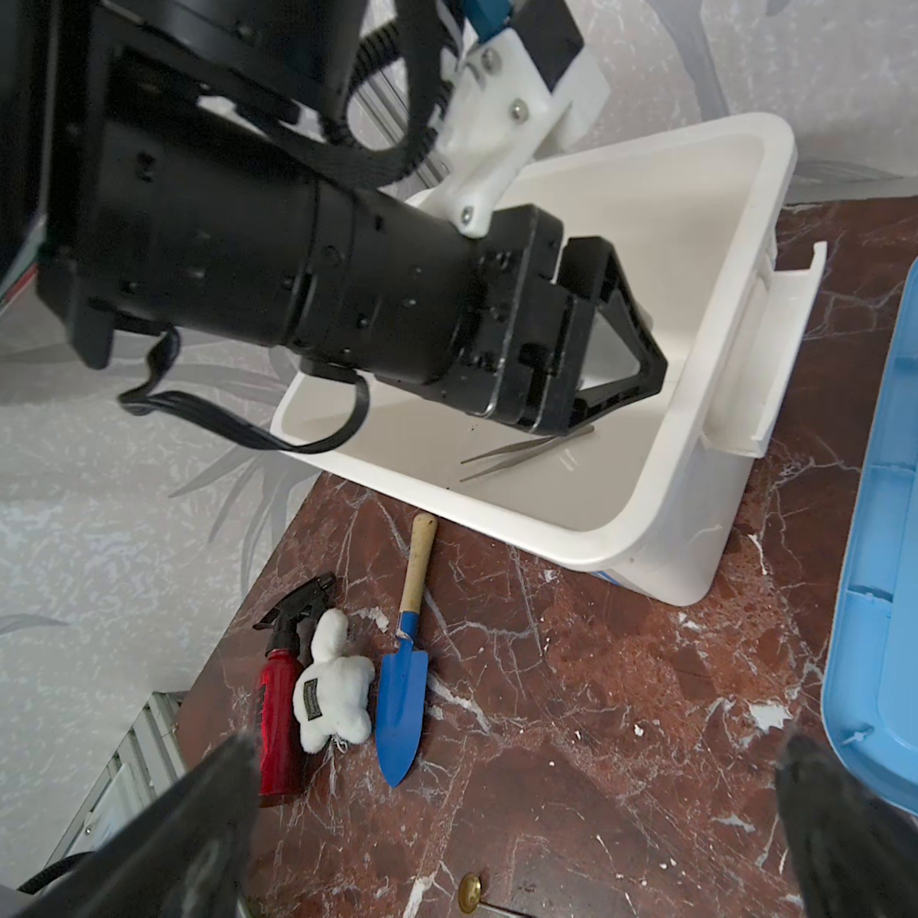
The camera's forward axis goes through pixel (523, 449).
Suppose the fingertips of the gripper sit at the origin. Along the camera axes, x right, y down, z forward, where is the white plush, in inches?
(-5.6, 4.7, 13.4)
